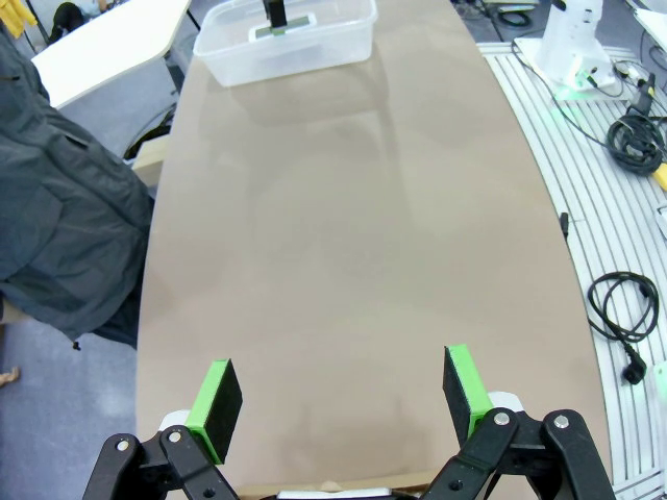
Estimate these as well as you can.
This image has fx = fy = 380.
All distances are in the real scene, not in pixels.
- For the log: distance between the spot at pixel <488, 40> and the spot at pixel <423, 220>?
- 1975 mm
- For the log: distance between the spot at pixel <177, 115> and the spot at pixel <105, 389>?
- 1341 mm
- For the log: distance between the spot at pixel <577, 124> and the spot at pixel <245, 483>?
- 891 mm
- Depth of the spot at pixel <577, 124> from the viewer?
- 674 mm
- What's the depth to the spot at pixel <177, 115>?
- 654 mm
